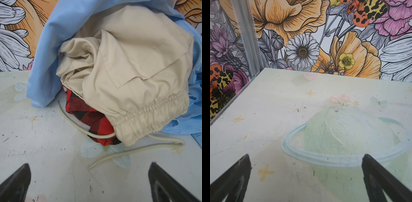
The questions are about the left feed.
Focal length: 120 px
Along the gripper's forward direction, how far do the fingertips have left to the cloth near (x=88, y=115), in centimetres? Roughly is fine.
It's 13cm.
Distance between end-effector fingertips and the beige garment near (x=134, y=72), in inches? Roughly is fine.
The gap is 5in.
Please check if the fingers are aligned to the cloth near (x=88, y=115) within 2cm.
no
